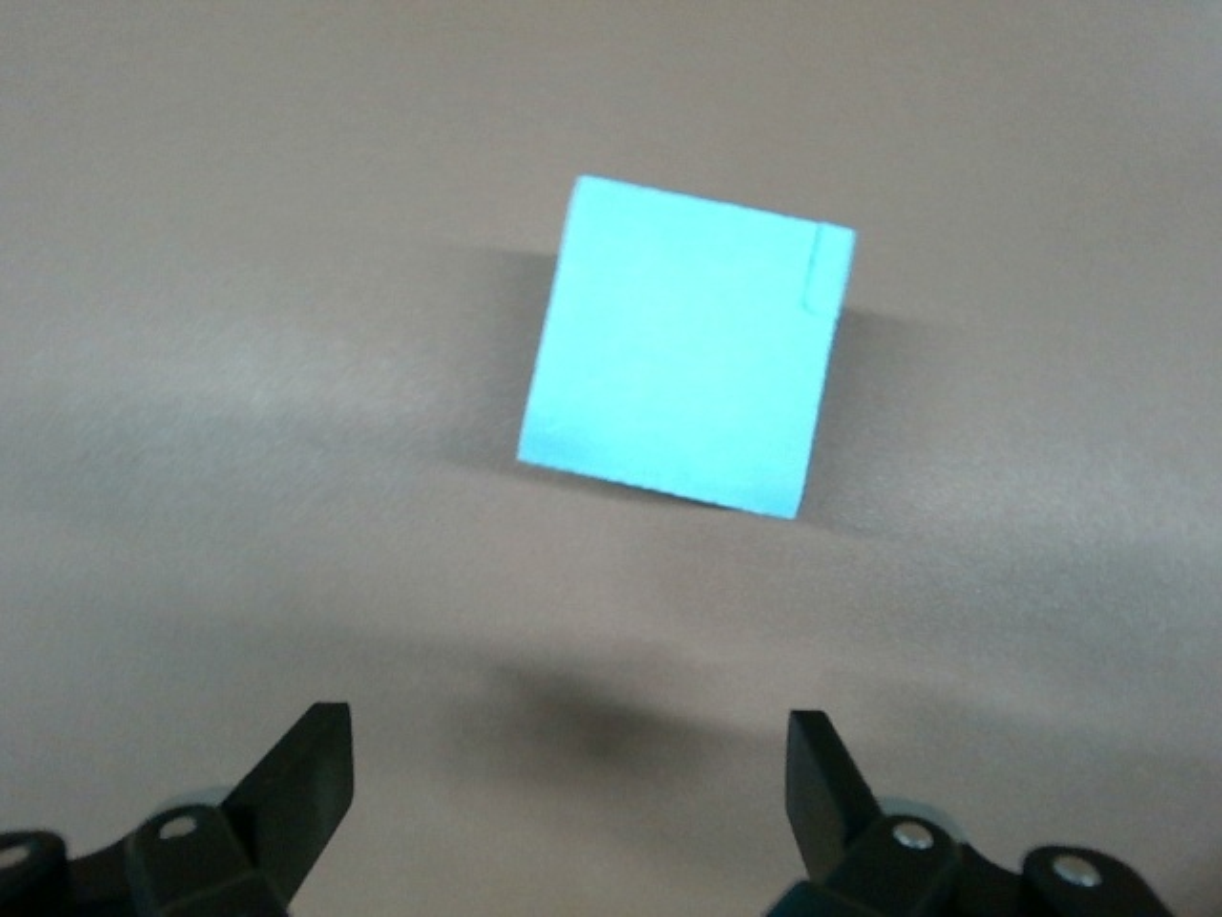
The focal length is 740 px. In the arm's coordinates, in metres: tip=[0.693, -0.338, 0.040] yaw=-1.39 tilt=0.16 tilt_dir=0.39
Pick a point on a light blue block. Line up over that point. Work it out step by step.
Light blue block: at (690, 329)
Spot straight below the gripper: (586, 697)
Error right in the picture: about 0.027 m
Error up in the picture: about 0.089 m
Picture right, in the arm's axes = (cos(yaw), sin(yaw)) = (cos(-1.39), sin(-1.39)) = (0.180, -0.984)
Picture up, in the arm's axes = (-sin(yaw), cos(yaw)) = (0.984, 0.180)
Move = error right * picture right + error up * picture up = 0.027 * (0.180, -0.984) + 0.089 * (0.984, 0.180) = (0.092, -0.011) m
Goal = tip + move = (0.693, -0.338) + (0.092, -0.011) = (0.785, -0.349) m
Distance to move = sqrt(0.092^2 + (-0.011)^2) = 0.093 m
Lined up before moving (within 0.02 m)? 0.093 >= 0.02, so no
